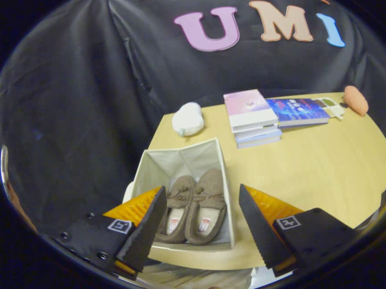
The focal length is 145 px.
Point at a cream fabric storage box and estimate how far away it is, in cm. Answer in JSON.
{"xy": [182, 158], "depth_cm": 35.7}
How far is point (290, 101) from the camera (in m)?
0.543
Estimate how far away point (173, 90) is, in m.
0.861
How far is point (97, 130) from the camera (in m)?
0.496
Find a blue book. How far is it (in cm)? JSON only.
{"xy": [297, 111], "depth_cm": 47.7}
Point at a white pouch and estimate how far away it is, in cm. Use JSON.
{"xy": [188, 119], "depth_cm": 58.2}
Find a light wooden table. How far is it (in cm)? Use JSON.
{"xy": [315, 165], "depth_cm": 34.7}
